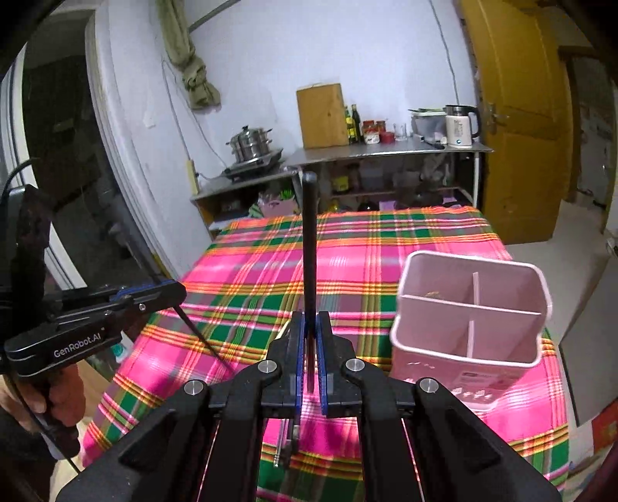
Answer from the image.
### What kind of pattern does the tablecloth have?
Plaid checks

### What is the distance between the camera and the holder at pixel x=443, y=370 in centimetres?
16.6

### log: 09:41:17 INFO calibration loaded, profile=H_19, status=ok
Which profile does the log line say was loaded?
H_19

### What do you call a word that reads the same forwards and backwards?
A palindrome

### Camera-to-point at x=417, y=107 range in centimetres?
121.0

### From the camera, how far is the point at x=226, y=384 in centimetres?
7.2

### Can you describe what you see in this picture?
Black gripper jaws reach over a table with a bright checked cloth and a pink divided holder, with a kitchen counter, a steel pot and a yellow door behind.

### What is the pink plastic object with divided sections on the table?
A compartment holder

